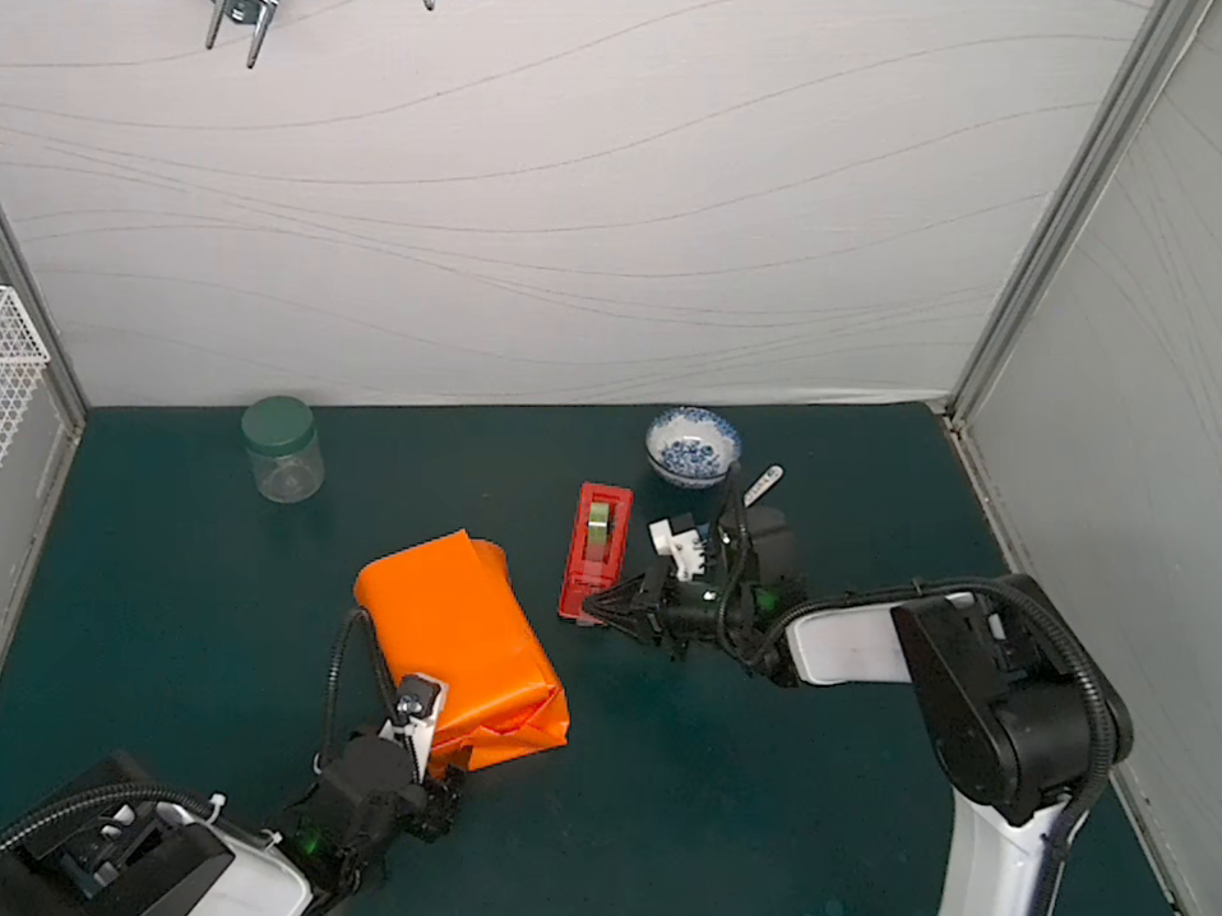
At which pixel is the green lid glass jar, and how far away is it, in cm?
(281, 433), 107.7 cm
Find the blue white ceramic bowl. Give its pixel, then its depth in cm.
(688, 448), 118.3 cm
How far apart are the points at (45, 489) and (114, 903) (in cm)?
86.6
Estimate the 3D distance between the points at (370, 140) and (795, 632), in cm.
65.2
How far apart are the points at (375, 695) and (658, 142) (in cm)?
64.1
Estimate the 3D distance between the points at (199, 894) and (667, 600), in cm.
53.4
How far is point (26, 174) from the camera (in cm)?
100.8
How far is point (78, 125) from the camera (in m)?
0.97
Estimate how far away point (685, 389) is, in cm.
126.6
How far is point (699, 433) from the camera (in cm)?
118.0
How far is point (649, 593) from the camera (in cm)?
89.2
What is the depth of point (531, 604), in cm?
96.8
